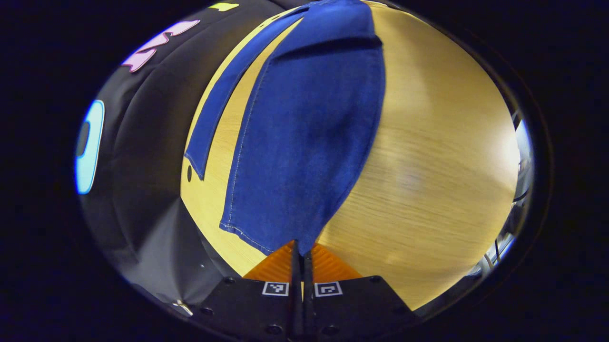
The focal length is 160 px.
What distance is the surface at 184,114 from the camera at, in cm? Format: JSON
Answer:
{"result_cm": 36.4}
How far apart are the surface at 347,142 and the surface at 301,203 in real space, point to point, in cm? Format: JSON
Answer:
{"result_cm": 7.5}
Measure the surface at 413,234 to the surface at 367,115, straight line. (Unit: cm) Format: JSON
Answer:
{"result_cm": 11.4}
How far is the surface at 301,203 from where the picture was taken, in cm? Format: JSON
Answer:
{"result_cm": 14.2}
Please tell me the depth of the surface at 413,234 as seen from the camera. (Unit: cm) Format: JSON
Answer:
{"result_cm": 8.5}
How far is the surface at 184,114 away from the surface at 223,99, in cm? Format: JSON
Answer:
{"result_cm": 26.6}
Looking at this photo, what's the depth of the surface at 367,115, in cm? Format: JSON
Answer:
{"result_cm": 10.9}
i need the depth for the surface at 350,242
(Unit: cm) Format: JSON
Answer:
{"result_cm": 11.4}
